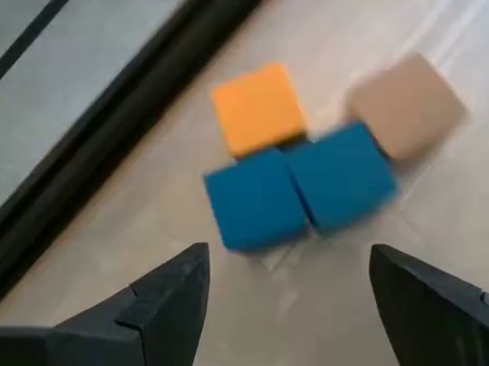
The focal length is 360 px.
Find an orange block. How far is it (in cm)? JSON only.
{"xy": [258, 106], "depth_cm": 13.0}
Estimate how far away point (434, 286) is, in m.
0.074
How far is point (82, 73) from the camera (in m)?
0.800
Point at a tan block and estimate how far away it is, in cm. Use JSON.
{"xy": [407, 104], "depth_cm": 12.4}
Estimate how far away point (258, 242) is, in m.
0.123
